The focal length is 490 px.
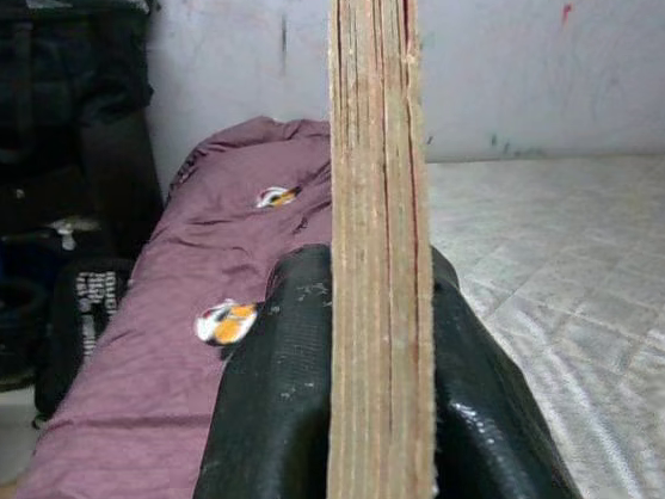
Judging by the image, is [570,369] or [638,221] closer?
[570,369]

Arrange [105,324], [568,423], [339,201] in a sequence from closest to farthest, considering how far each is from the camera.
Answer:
[339,201]
[568,423]
[105,324]

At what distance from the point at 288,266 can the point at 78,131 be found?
1039 millimetres

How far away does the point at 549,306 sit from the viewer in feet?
2.515

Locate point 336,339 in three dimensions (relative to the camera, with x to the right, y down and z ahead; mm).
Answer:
(0, 12, 63)

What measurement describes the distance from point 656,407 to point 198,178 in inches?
37.83

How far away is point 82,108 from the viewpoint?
92.1 centimetres

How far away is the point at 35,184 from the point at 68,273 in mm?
208

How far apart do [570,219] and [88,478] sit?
96.7 centimetres

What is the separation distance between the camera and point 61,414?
604 mm

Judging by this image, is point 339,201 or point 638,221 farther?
point 638,221

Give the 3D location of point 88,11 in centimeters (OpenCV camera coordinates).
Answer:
(-44.2, -43.3, 86.5)

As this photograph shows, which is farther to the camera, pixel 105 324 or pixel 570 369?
pixel 105 324

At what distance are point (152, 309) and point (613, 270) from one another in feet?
2.565

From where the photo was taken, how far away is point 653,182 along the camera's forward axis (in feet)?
3.930

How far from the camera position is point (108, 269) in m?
1.084

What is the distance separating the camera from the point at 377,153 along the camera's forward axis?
0.066 metres

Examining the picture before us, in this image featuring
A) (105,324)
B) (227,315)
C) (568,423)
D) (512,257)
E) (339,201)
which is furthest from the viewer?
(105,324)

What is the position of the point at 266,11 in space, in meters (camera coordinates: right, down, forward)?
(-0.163, -0.591, 1.189)

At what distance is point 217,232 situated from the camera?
3.157ft

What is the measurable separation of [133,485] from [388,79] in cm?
55.1

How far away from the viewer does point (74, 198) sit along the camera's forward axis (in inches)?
40.49

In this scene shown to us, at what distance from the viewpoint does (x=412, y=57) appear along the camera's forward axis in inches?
2.65
